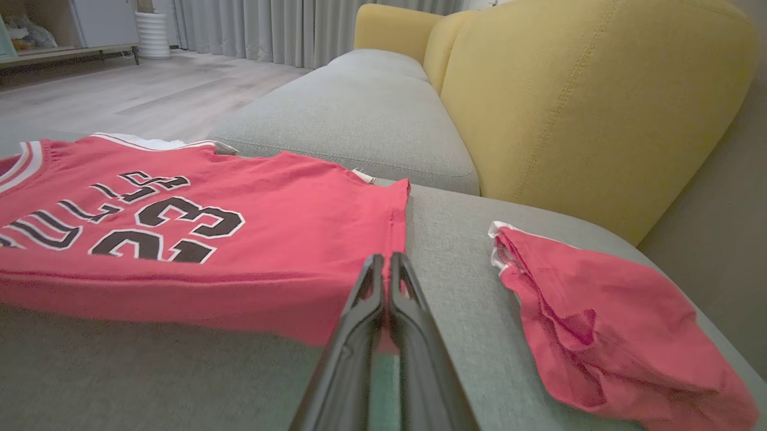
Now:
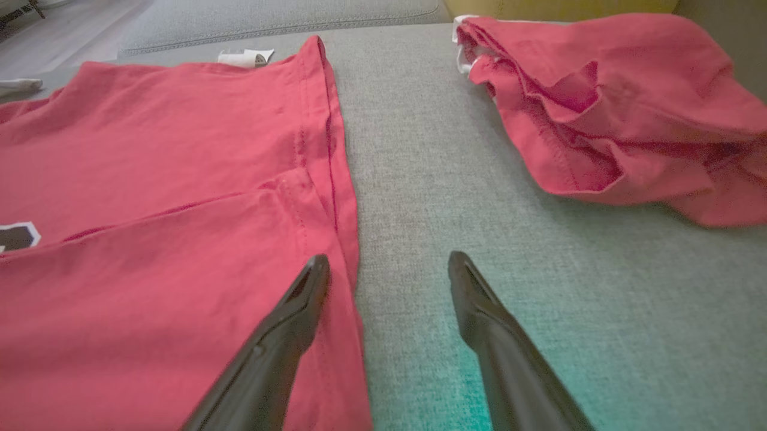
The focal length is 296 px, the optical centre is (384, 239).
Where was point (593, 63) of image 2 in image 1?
[593, 311]
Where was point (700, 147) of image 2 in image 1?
[664, 385]
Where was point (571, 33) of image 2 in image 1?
[578, 267]
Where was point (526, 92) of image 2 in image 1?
[543, 311]
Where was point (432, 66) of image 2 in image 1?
[469, 246]
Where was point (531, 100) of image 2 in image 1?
[546, 319]
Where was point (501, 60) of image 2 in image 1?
[525, 273]
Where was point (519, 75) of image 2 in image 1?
[539, 297]
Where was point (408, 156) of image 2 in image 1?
[448, 329]
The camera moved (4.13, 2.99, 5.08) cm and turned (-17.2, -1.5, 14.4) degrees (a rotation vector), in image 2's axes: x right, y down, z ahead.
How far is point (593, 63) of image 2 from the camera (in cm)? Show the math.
In image 1: (593, 311)
Lens distortion: small
Corrected for the turn = (593, 311) rotated by (17.2, 1.5, -14.4) degrees = (605, 166)
Disparity in y = 166 − 63 = 103 px
Pixels from centre = 166 − 239 = -73 px
Depth = (focal length × move down − pixels from centre × move ahead) / disparity = (296 × 2.99 − (-73) × 5.08) / 103 = (885.04 − (-370.84)) / 103 = 1255.88 / 103 = 12.2 cm
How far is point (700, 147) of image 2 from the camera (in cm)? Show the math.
In image 1: (664, 385)
Lens distortion: too large to triangulate
Estimated depth ≈ 11.8 cm
